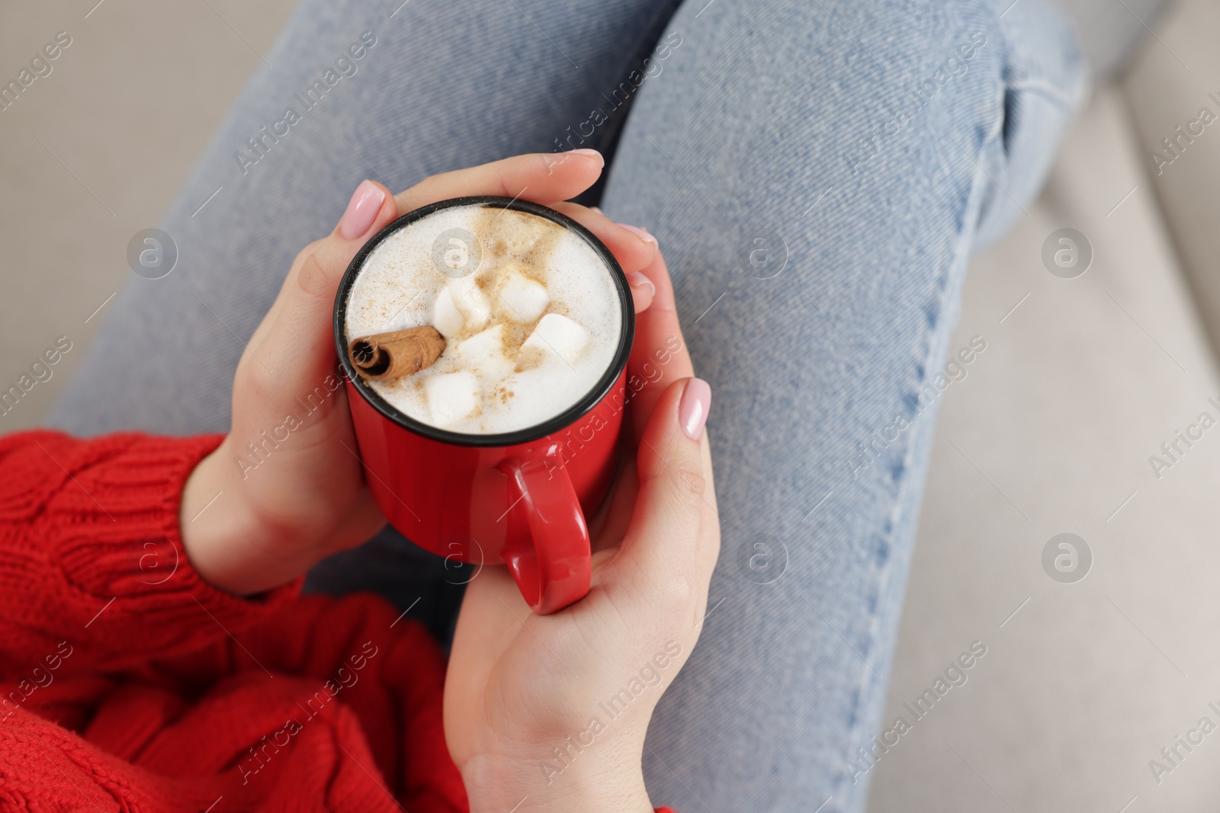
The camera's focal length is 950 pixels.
* **depth of the cinnamon stick:** 250 millimeters
* **deeper of the surface at (104, 568) and the black mug rim:** the surface at (104, 568)
* **farther from lens, the red enamel mug or the surface at (830, 159):** the surface at (830, 159)
* **the surface at (499, 273) to the surface at (830, 159) dist:** 152 millimeters
* **sensor-to-hot chocolate distance:** 273 millimeters
* **the surface at (819, 533) z distance from camera:** 352 millimeters
